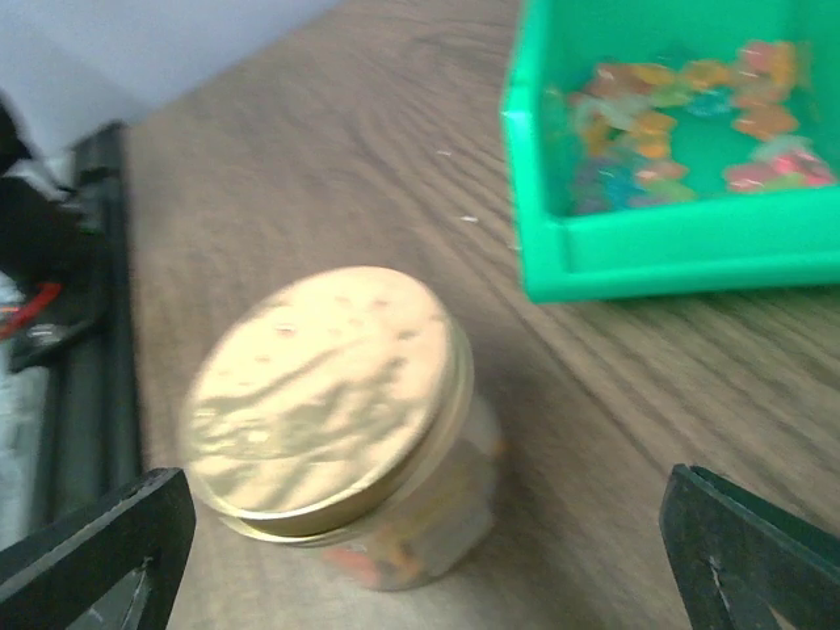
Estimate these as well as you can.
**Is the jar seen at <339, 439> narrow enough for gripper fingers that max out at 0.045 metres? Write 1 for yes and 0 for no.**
0

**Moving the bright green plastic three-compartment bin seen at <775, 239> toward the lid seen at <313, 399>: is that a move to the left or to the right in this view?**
left

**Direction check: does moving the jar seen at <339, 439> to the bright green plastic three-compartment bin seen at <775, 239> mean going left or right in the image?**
right

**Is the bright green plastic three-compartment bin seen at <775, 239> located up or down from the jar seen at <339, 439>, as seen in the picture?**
up

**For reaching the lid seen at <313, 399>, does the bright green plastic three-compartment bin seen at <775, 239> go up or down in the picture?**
down

